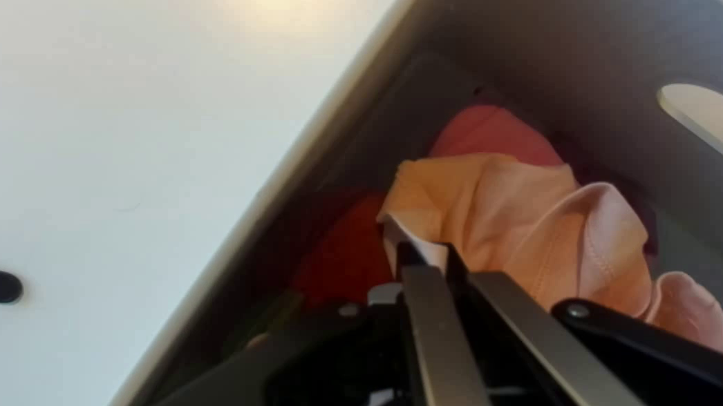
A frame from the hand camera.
**Question:** Relative to the camera, is the spot at pixel (x=714, y=171) nearer than the spot at pixel (x=171, y=217)? (yes/no)
**Answer:** yes

**Question:** depth from camera for the spot at pixel (x=405, y=137)
**Answer:** It's roughly 29.4 centimeters from the lens.

**Question:** The spot at pixel (x=645, y=167) to the spot at pixel (x=714, y=171), how far?
**Answer:** About 3.8 centimeters.

**Question:** If I'm looking through this camera, how far away is the spot at pixel (x=102, y=28)?
**Answer:** 28.0 centimeters, roughly.

**Question:** In this picture, how far from the camera is the spot at pixel (x=656, y=166)?
**Answer:** Estimated at 25.4 centimeters.

**Question:** Camera distance of the spot at pixel (x=72, y=48)?
**Answer:** The camera is 28.0 centimeters from the spot at pixel (x=72, y=48).

